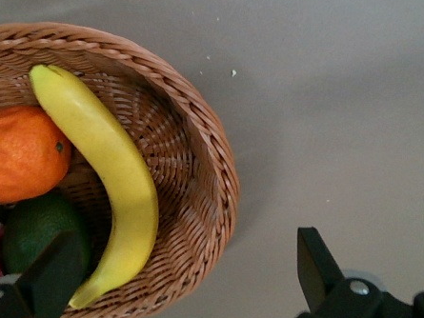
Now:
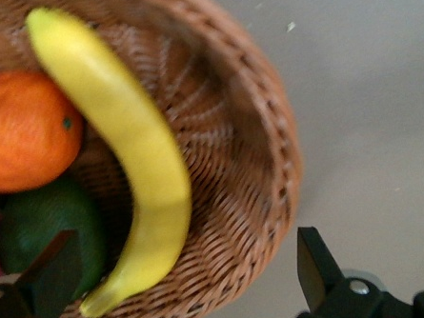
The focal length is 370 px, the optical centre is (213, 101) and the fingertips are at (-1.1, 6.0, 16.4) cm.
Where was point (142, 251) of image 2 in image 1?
[118, 253]
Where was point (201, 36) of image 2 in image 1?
[161, 87]
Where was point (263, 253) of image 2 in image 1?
[212, 253]
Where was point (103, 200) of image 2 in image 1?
[88, 213]
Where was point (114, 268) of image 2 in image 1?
[96, 268]
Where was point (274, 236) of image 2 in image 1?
[221, 239]
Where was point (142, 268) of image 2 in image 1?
[118, 267]
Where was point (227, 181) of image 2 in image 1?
[188, 196]
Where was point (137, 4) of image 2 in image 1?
[114, 62]
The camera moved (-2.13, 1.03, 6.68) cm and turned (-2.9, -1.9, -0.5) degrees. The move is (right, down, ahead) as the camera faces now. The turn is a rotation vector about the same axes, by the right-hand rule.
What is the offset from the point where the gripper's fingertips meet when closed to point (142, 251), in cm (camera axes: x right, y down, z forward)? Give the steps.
Same point in image 1: (118, 253)
Lens distortion: small
With the camera's turn undone = (118, 253) rotated by (2.9, 1.9, 0.5) degrees = (131, 230)
Parallax in y = 230 - 251 = -21 px
Pixels from centre = 230 - 101 = 129 px
Depth = (focal length * move down - pixels from centre * move ahead) / parallax = (370 * 1.03 - 129 * 6.68) / (-21) = (381.1 - 861.72) / (-21) = -480.62 / (-21) = 22.9 cm
Right of the camera: about -4.5 cm
Down from the camera: about 9.4 cm
Offset = (right, down, depth) - fingertips = (-4.5, 9.4, 22.9) - (-1.1, 6.0, 16.4) = (-3.4, 3.4, 6.5) cm
Is that point where the fingertips would close? no
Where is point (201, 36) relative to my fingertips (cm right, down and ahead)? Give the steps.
Same point in image 1: (161, 87)
Lens distortion: small
With the camera's turn undone = (161, 87) rotated by (2.9, 1.9, 0.5) degrees = (174, 68)
Parallax in y = 68 - 36 = 32 px
Pixels from centre = 68 - 101 = -33 px
Depth = (focal length * move down - pixels from centre * move ahead) / parallax = (370 * 1.03 - (-33) * 6.68) / 32 = (381.1 - (-220.44)) / 32 = 601.54 / 32 = 18.8 cm
Right of the camera = (x - centre x) * depth / focal length = (201 - 213) * 18.8 / 370 = -0.6 cm
Down from the camera = (y - centre y) * depth / focal length = (36 - 101) * 18.8 / 370 = -3.3 cm
Offset = (right, down, depth) - fingertips = (-0.6, -3.3, 18.8) - (-1.1, 6.0, 16.4) = (0.5, -9.3, 2.4) cm
Is that point where the fingertips would close? no
